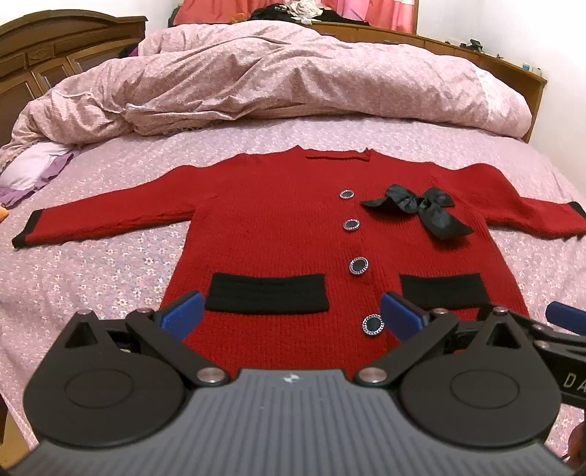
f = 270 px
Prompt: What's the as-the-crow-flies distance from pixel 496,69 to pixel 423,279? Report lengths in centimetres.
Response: 247.7

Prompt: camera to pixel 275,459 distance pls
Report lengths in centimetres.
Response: 3.6

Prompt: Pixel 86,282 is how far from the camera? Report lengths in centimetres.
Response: 27.8

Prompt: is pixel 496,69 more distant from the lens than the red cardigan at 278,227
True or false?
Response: True.

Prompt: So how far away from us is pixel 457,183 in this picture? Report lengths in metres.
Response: 0.433

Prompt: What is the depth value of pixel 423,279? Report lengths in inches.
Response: 11.1

